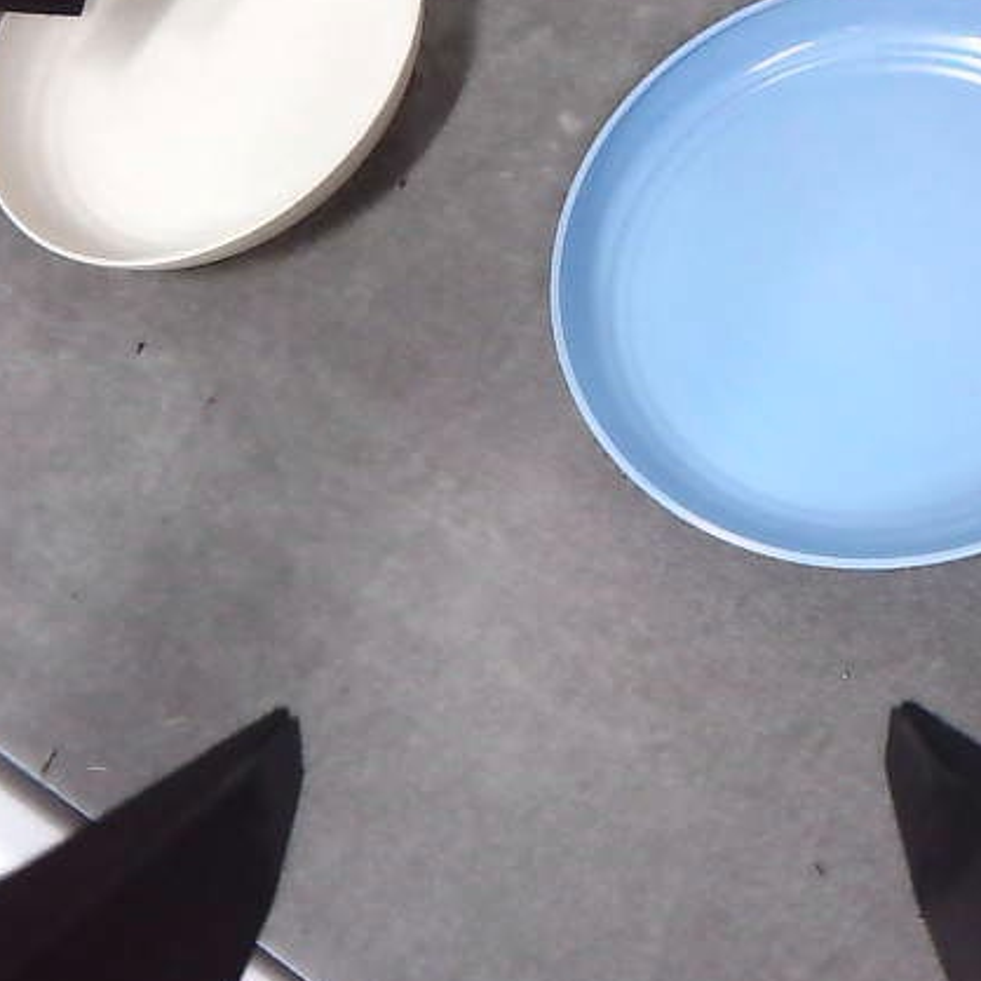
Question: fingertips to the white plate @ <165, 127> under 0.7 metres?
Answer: Yes.

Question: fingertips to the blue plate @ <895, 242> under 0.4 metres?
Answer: Yes.

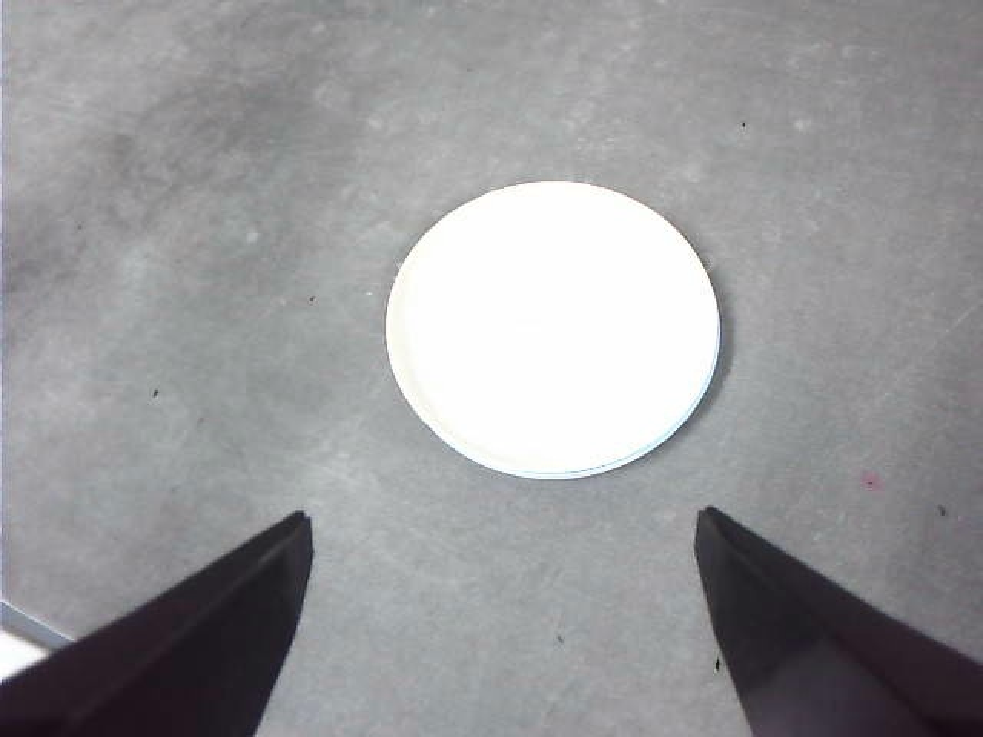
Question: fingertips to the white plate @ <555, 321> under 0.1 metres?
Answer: No.

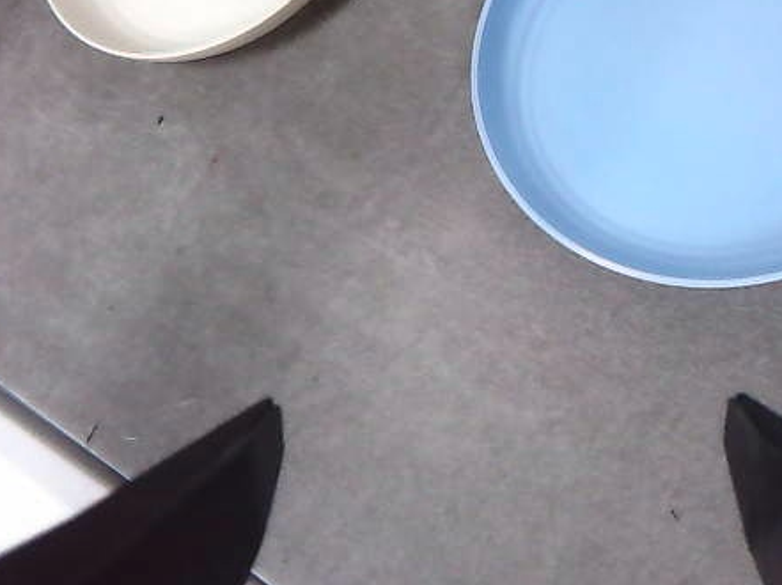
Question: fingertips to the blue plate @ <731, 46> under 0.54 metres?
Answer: Yes.

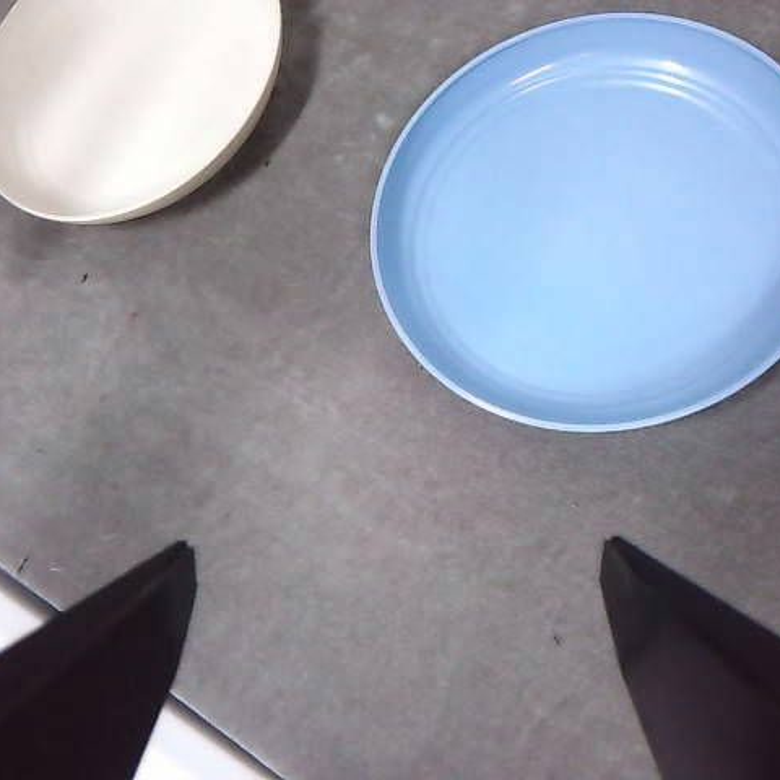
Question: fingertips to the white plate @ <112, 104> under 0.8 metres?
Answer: Yes.

